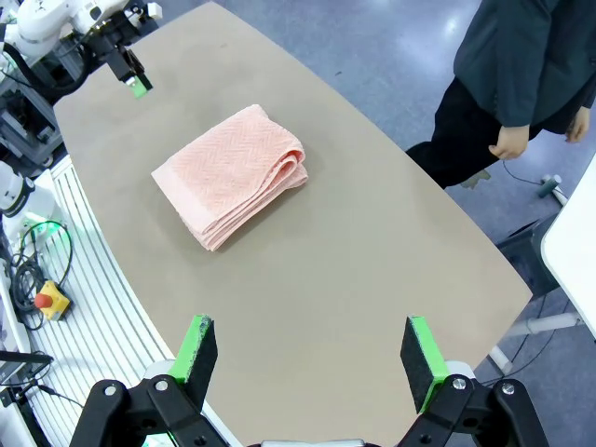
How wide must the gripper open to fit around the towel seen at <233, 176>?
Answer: Around 0.246 meters across.
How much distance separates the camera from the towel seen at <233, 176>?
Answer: Around 0.595 meters.
